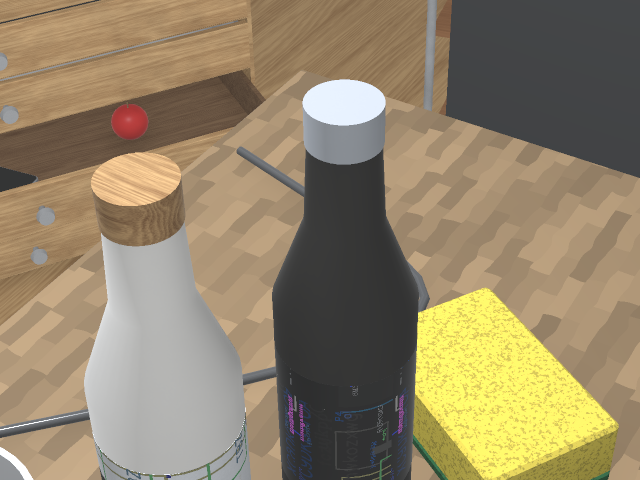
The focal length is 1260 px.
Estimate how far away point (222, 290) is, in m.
0.72
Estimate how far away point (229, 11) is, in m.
2.00
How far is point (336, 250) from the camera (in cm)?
47.7
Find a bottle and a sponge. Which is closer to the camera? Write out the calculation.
Bottle: pixel (345, 304), depth ≈ 48.4 cm
Sponge: pixel (501, 400), depth ≈ 59.9 cm
Depths: 48.4 < 59.9
Closer to the camera: bottle
